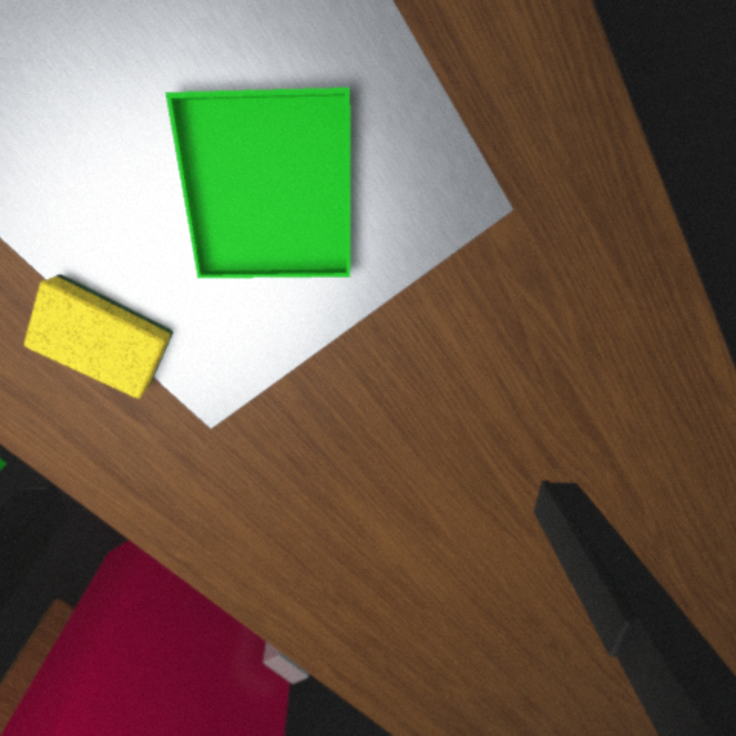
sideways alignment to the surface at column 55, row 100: left by 19.3 cm
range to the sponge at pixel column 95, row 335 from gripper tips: 33.3 cm
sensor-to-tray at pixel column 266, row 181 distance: 32.3 cm
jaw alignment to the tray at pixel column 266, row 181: left by 4.6 cm, up by 4.4 cm
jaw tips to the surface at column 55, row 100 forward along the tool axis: 28.7 cm
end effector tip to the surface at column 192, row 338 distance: 32.0 cm
